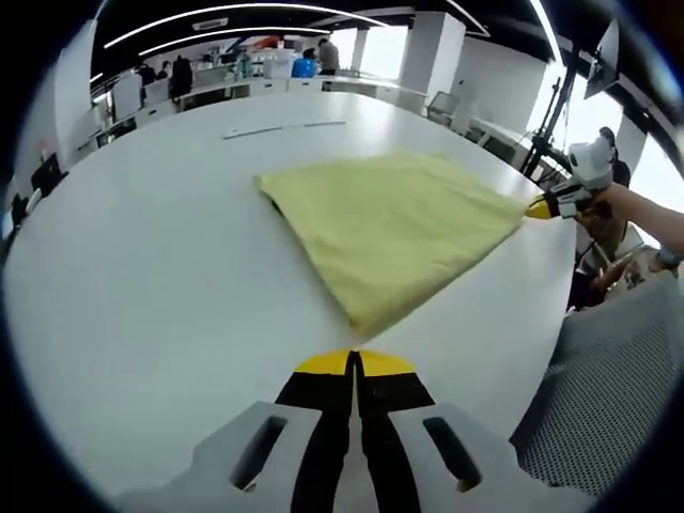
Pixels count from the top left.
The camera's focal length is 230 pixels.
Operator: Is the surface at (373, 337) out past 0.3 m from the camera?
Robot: No.
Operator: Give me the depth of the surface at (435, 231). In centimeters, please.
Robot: The depth is 23.2 cm.
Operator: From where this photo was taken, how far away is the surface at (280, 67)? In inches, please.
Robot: The surface at (280, 67) sits about 66.2 in away.
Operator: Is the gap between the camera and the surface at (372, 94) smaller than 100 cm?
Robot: No.
